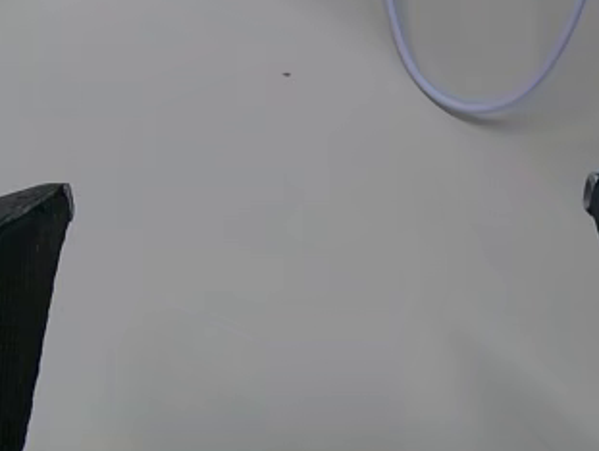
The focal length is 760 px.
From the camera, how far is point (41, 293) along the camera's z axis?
0.092 metres

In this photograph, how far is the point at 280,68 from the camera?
0.255 metres

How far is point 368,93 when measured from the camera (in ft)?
0.833

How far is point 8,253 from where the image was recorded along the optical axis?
0.080 meters

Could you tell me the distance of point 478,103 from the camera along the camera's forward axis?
10.15 inches

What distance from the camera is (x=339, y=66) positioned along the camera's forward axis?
0.845 ft
